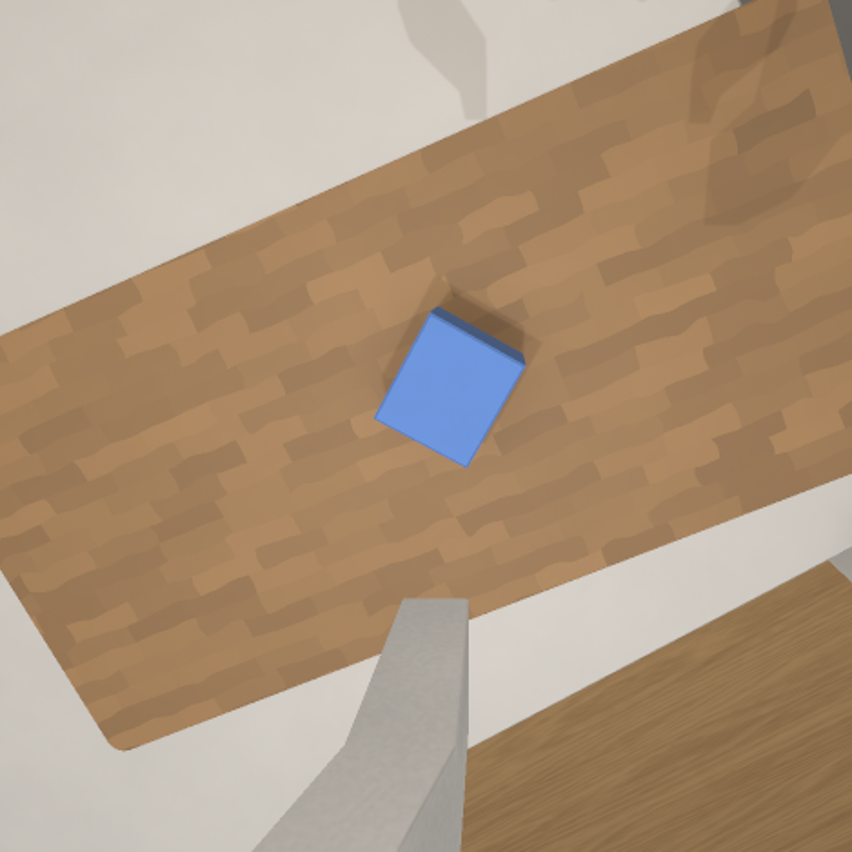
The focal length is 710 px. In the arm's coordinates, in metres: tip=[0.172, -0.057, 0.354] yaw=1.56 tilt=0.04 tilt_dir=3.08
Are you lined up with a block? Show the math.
Block: pixel (451, 387)
Where the gripper would land: (567, 353)
Gap right in the picture ≈ -0.066 m
Gap up in the picture ≈ -0.013 m
Picture right, in the arm's axes = (cos(yaw), sin(yaw)) = (cos(1.56), sin(1.56)) = (0.011, 1.000)
Picture up, in the arm's axes = (-sin(yaw), cos(yaw)) = (-1.000, 0.011)
Move = gap right · picture right + gap up · picture up = -0.066 · (0.011, 1.000) + (-0.013) · (-1.000, 0.011) = (0.012, -0.066) m
Goal = tip + move = (0.172, -0.057) + (0.012, -0.066) = (0.184, -0.123) m
Length of the move = √(0.012² + (-0.066)²) = 0.067 m
Lined up (within 0.02 m)? 0.067 ≥ 0.02, so no
